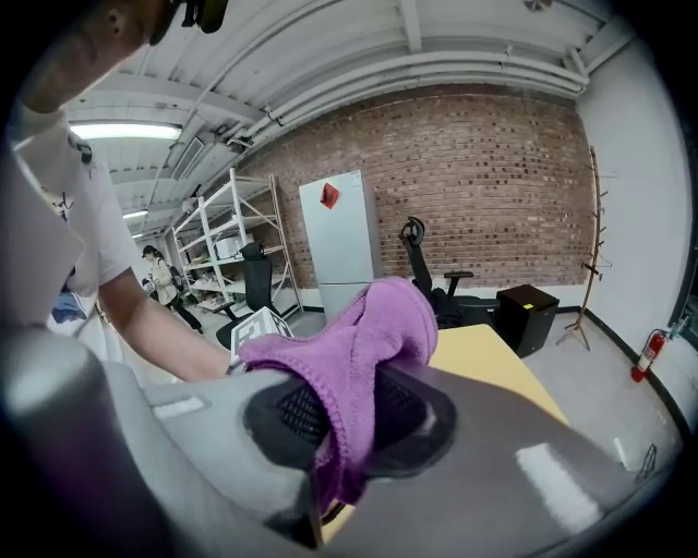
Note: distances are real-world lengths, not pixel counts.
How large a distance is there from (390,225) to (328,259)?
0.744 m

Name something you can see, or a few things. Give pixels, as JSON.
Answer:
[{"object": "cloth", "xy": [365, 331]}]

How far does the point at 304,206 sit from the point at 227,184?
1.029 meters

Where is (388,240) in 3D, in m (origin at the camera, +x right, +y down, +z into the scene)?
(0.365, -0.388, 1.618)

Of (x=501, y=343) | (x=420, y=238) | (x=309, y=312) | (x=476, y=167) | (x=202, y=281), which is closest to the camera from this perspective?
(x=501, y=343)

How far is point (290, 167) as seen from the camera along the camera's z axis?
1.676 m

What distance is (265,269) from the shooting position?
4.099 ft

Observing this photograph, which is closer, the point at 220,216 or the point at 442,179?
the point at 442,179

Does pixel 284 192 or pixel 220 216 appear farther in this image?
pixel 220 216

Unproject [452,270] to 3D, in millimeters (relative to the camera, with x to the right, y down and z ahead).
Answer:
(979, -79, 1486)

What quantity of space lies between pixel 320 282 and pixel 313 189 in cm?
72.9

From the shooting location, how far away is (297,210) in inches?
72.64

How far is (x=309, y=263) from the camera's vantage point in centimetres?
203.4

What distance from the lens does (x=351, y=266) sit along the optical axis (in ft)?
3.995

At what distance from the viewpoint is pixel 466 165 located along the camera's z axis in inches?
44.20

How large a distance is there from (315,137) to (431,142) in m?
1.196

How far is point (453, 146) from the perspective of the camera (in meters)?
1.104

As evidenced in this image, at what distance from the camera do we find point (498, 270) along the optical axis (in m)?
1.297
